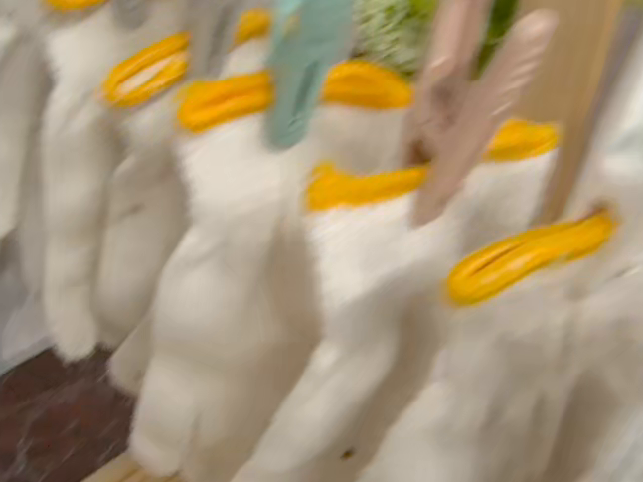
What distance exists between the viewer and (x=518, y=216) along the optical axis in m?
0.196

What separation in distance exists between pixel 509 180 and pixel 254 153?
77 millimetres

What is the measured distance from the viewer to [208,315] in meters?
0.230

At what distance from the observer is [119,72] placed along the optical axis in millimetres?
220

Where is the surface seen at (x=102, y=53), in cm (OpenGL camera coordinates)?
(-8.3, 6.6, -25.1)

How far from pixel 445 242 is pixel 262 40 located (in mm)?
95

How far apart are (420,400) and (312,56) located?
9.7cm

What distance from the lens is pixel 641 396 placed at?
0.134 metres

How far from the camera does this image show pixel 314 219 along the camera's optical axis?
0.585 ft

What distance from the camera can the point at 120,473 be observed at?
15.49 inches

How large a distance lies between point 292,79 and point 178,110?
39 mm

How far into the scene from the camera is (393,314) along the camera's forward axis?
0.188 metres

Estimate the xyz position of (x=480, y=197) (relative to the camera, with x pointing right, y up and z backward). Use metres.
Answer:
(0.043, 0.010, -0.192)

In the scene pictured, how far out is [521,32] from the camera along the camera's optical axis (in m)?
0.170

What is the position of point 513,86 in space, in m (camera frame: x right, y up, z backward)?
(0.046, 0.034, -0.173)

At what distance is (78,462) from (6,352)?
0.159 m

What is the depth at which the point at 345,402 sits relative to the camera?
0.647 feet
